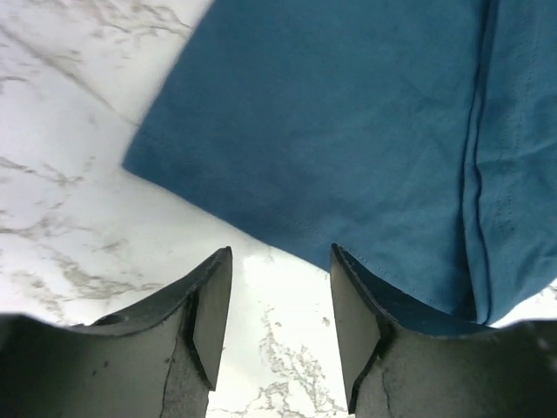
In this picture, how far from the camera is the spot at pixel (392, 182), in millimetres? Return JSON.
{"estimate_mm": 178}

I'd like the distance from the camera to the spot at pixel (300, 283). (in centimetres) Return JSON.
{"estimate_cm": 18.2}

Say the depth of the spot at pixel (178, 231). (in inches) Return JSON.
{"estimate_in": 6.2}

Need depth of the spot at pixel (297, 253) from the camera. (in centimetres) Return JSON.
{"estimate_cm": 17.6}

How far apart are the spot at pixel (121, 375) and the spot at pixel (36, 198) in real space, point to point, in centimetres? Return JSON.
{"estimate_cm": 11.9}

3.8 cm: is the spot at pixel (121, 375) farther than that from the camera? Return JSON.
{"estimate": true}

